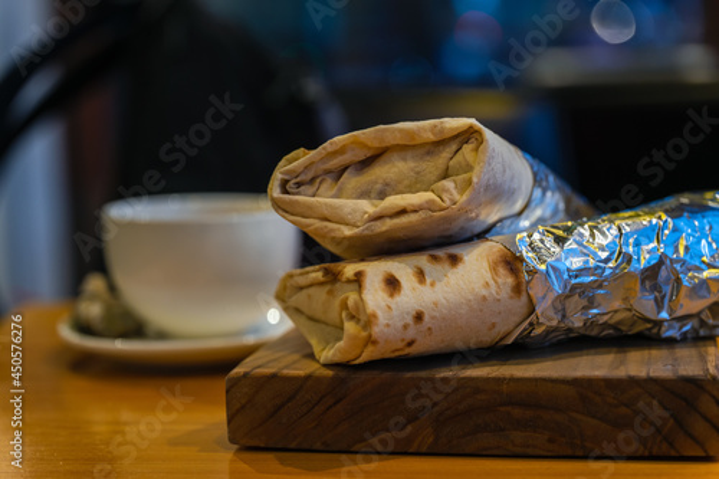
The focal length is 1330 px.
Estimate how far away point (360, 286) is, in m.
0.61
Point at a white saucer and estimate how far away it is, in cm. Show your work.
Position in the image: (176, 345)
Edge pixels: (66, 343), (291, 328)
Apparent size = sqrt((291 - 66)^2 + (343 - 328)^2) = 225 px
True size ≈ 12.7 cm
Distance from the camera = focal length * true size / apparent size = 1330 * 12.7 / 225 = 75.1 cm
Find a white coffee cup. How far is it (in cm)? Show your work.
Position in the image: (199, 261)
Edge pixels: (105, 251), (295, 266)
Apparent size = sqrt((295 - 105)^2 + (266 - 251)^2) = 191 px
True size ≈ 11.2 cm
Distance from the camera = focal length * true size / apparent size = 1330 * 11.2 / 191 = 78.0 cm
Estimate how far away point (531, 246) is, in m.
0.63
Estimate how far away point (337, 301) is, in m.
0.62
